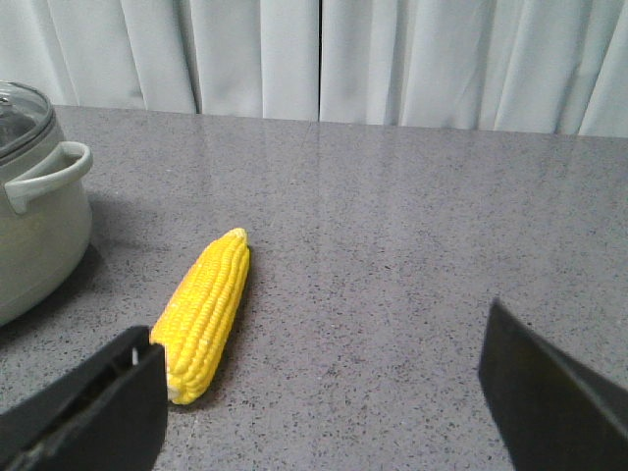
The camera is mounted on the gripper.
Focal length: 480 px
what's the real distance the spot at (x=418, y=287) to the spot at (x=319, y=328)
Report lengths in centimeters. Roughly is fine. around 10 cm
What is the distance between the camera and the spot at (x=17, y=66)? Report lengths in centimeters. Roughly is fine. around 79 cm
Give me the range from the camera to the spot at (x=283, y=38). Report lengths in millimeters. around 706 mm
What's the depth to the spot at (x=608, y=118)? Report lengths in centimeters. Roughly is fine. around 71 cm
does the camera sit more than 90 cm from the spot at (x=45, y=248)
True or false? false
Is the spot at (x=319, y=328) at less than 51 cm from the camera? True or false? true
